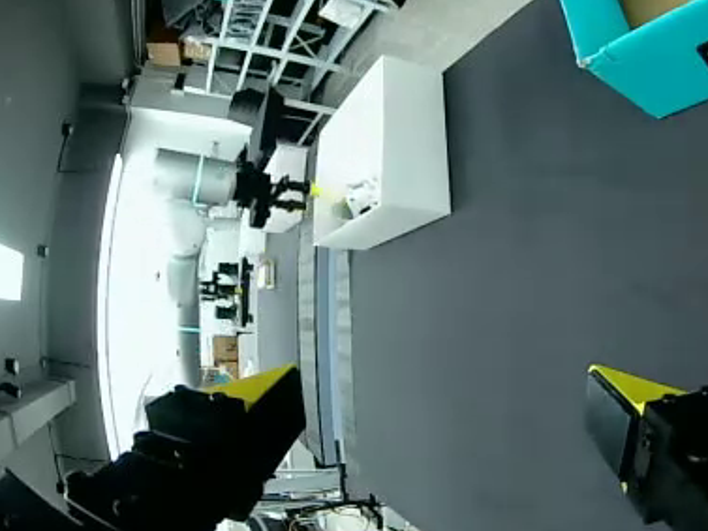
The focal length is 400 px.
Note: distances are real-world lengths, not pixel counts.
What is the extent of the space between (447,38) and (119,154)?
13.744ft

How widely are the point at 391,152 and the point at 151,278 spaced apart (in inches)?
176.14

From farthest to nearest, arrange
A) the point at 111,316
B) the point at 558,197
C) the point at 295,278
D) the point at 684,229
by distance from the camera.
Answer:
the point at 111,316 → the point at 295,278 → the point at 558,197 → the point at 684,229

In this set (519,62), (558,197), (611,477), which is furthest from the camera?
(519,62)

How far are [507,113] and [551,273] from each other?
0.874 ft

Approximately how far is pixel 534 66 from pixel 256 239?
2383 millimetres

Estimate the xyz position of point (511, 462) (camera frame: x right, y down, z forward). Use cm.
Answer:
(21.9, 30.5, 51.0)

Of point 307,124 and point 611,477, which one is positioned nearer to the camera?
point 611,477

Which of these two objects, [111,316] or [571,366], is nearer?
[571,366]

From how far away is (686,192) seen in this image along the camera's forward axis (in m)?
0.290

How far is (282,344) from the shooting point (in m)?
1.944

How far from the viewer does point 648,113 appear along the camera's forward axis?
0.306 meters

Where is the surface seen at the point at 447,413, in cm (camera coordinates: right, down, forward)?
(15.8, 27.1, 66.6)

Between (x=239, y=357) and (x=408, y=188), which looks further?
(x=239, y=357)

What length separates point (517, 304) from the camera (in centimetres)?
52.4

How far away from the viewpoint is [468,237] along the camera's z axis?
63.5cm

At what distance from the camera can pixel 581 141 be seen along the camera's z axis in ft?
1.382

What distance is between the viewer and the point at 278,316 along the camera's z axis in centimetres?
203.1

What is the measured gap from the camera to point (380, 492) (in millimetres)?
917

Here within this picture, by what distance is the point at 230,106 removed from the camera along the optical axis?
174.10 inches

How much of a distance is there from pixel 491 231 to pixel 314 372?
3.421ft

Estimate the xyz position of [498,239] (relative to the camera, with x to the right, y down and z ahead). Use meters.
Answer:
(0.217, -0.039, 0.566)

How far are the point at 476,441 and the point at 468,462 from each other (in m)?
0.051
